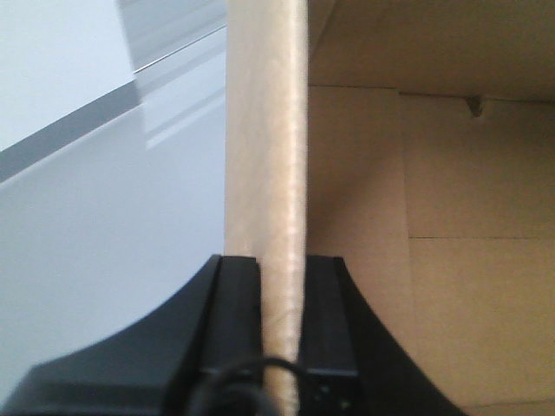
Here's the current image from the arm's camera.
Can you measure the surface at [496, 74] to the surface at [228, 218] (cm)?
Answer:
25.2
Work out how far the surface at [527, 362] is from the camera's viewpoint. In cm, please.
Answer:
32.6
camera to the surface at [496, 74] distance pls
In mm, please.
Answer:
327
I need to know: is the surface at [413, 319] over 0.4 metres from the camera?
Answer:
no
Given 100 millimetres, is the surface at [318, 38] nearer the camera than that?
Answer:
no
